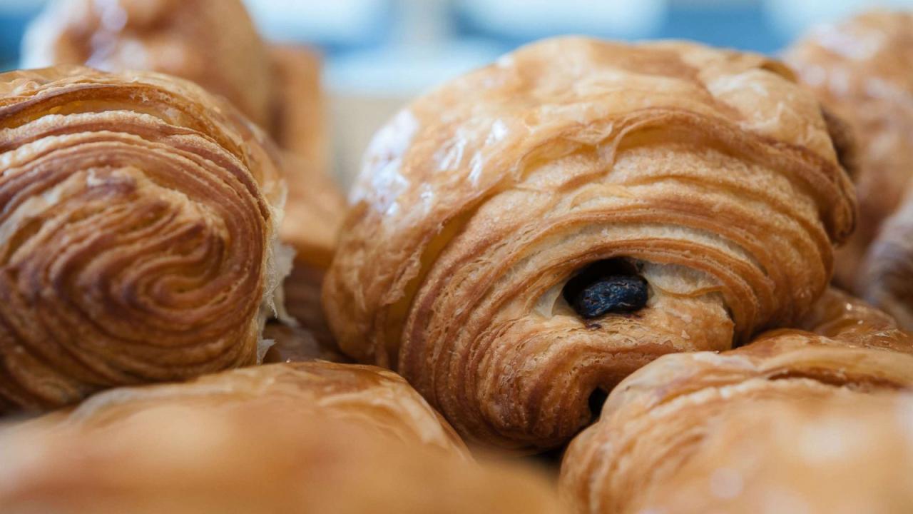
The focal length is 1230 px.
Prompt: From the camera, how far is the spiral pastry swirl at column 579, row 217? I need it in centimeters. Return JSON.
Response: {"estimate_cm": 19.2}

